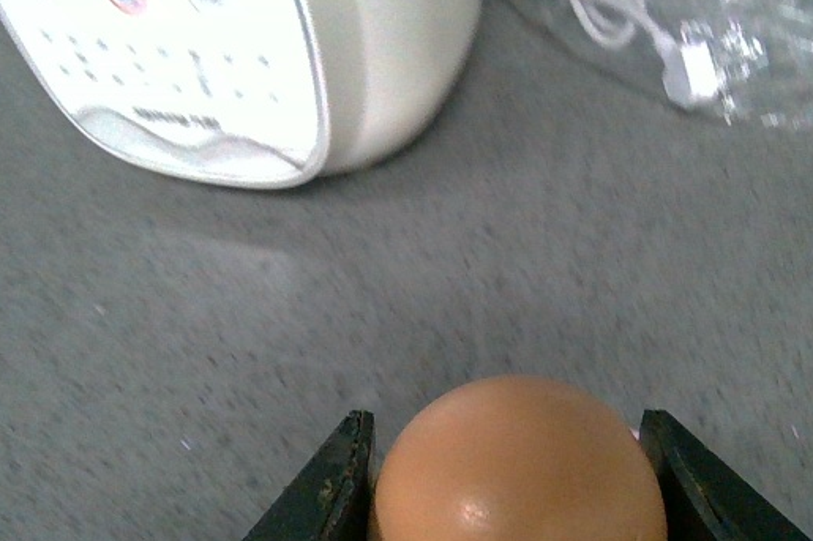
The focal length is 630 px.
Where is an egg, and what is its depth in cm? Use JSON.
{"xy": [515, 535], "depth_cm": 7.2}
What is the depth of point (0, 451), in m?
0.243
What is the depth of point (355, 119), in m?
0.281
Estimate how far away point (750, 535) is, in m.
0.071
